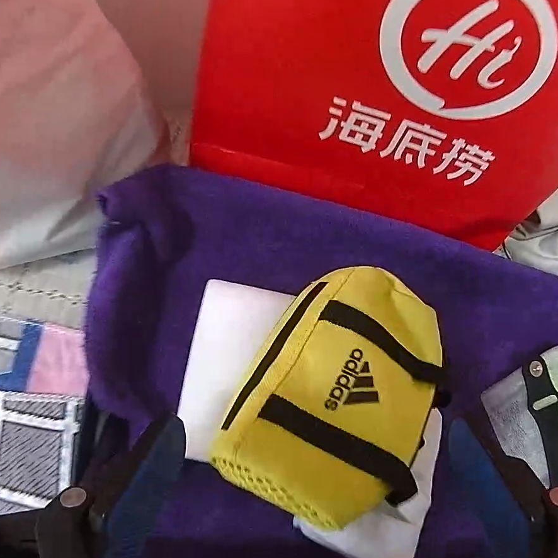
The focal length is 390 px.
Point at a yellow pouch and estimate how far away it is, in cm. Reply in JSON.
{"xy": [325, 421], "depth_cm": 13.4}
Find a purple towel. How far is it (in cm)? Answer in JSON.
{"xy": [223, 552], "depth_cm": 14.5}
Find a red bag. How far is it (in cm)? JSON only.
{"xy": [419, 51], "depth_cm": 13.6}
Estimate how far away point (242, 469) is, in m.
0.124
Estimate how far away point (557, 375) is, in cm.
22.1
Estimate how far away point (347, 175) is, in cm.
20.6
